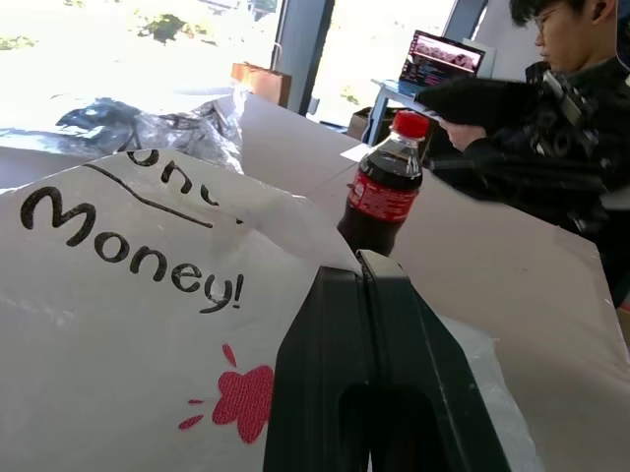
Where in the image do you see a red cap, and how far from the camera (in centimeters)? (410, 125), 32.3cm
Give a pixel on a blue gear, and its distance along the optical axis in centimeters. No blue gear in view, so I can't say.
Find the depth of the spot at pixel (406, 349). 6.2cm, roughly.
